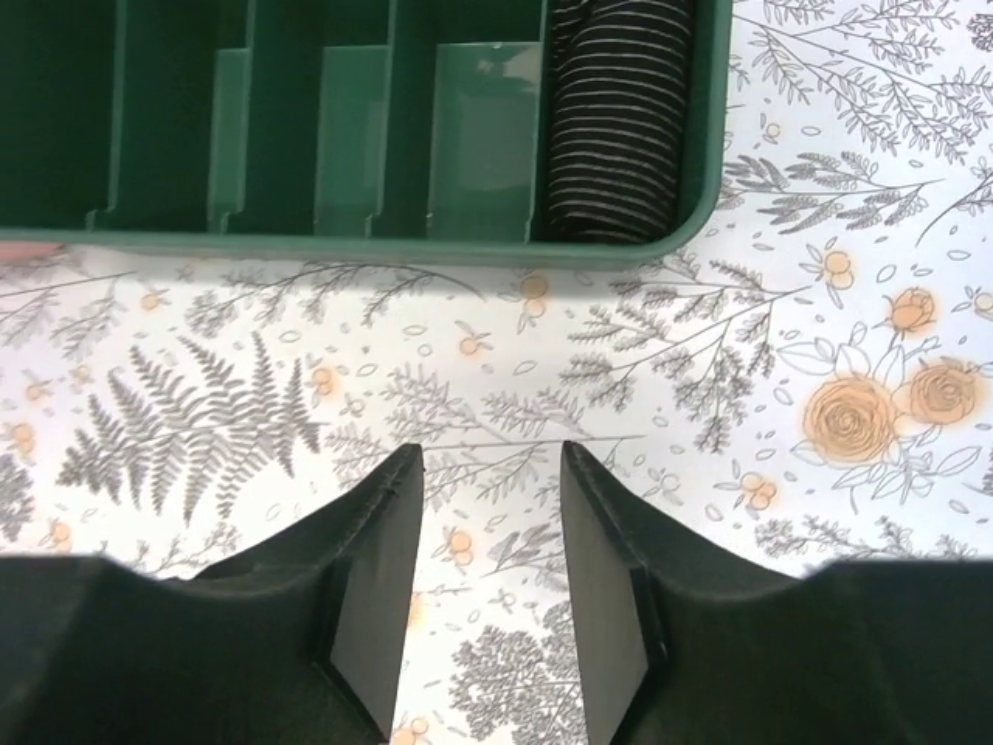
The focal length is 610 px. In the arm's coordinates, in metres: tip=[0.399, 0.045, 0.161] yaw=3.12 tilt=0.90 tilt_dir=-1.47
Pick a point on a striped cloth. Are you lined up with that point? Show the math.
Striped cloth: pixel (618, 50)
Where the gripper would land if lowered vertically: (542, 424)
Offset right in the picture ≈ 0.034 m
Offset up in the picture ≈ 0.147 m
Picture right, in the arm's axes = (cos(yaw), sin(yaw)) = (cos(3.12), sin(3.12)) = (-1.000, 0.022)
Picture up, in the arm's axes = (-sin(yaw), cos(yaw)) = (-0.022, -1.000)
Move = offset right * picture right + offset up * picture up = 0.034 * (-1.000, 0.022) + 0.147 * (-0.022, -1.000) = (-0.037, -0.146) m
Target = tip + move = (0.399, 0.045) + (-0.037, -0.146) = (0.362, -0.101) m
Length of the move = sqrt((-0.037)^2 + (-0.146)^2) = 0.151 m
Lined up (within 0.02 m)? 0.151 >= 0.02, so no
